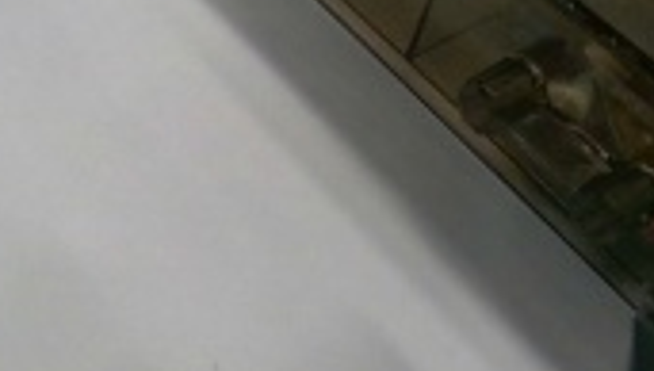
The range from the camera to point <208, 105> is 159 mm.
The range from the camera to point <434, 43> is 158 mm.
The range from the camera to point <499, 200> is 156 mm.
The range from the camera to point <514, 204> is 156 mm.
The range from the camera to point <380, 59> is 171 mm.
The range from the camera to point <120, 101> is 156 mm.
